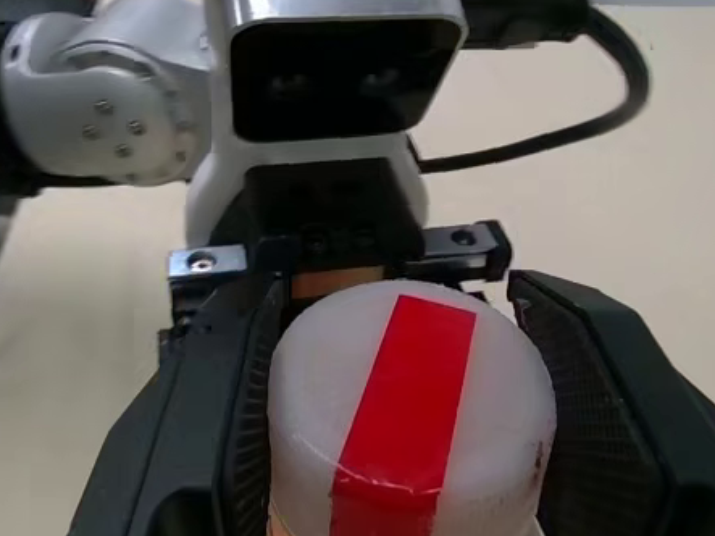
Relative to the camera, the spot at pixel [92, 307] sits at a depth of 13 inches.
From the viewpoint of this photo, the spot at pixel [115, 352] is 12 inches away.
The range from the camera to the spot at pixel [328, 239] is 5 inches.
